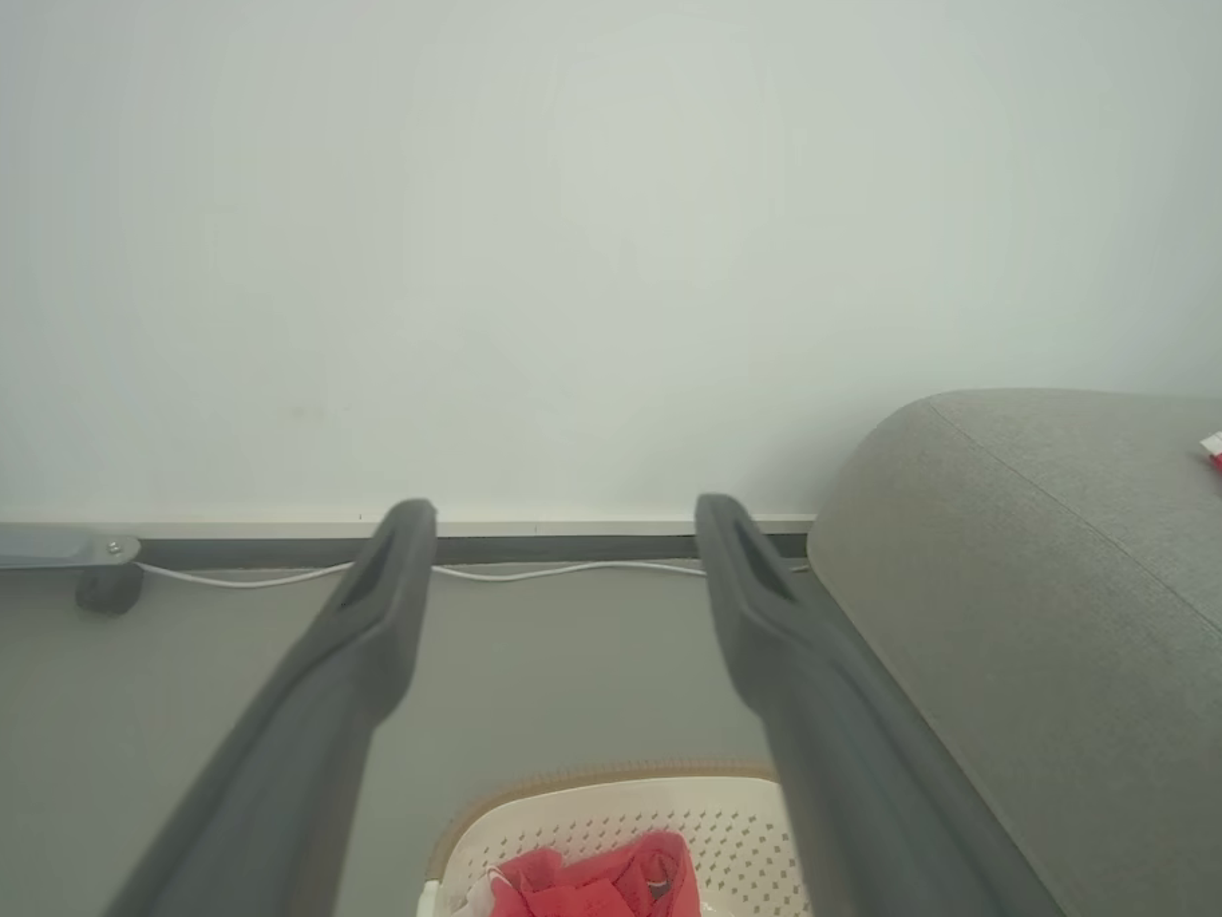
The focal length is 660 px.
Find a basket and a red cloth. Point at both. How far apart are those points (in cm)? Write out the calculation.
Basket: pixel (722, 809), depth: about 48.5 cm
Red cloth: pixel (597, 889), depth: about 45.1 cm
Offset across the image: about 10.2 cm
Depth offset = 48.5 - 45.1 = 3.4 cm
Total distance = sqrt(offset across the image^2 + depth offset^2) = sqrt(10.2^2 + 3.4^2) = 10.8 cm
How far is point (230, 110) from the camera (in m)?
0.515
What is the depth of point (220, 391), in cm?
64.9
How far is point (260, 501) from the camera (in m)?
0.734
